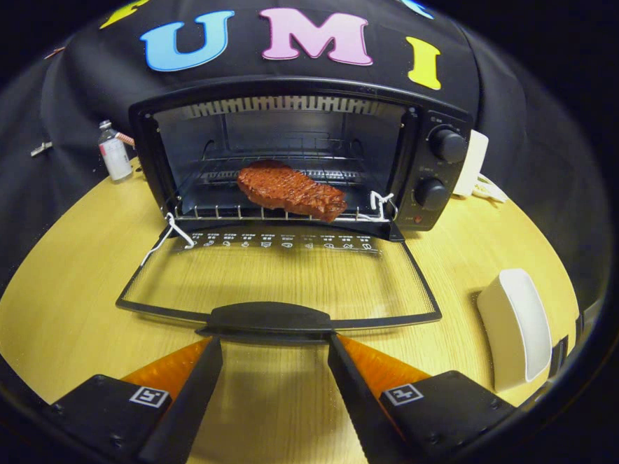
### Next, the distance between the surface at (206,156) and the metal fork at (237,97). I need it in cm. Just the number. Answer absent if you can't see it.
absent

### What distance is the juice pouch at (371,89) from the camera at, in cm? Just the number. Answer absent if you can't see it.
absent

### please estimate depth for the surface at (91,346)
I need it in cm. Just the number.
11.6

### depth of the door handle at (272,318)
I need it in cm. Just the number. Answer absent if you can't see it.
14.4

